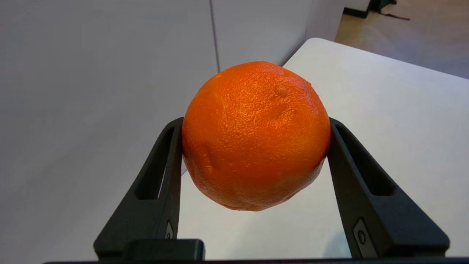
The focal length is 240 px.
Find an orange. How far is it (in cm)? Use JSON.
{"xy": [256, 125], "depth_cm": 8.8}
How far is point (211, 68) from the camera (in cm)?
34.3
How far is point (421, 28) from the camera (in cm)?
202.9
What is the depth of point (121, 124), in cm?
25.2
